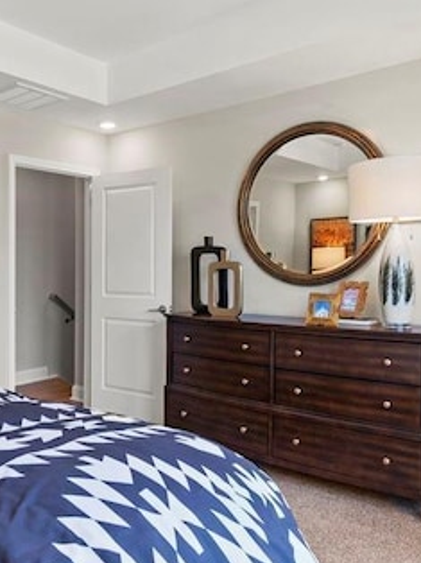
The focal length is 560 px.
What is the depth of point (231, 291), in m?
3.645
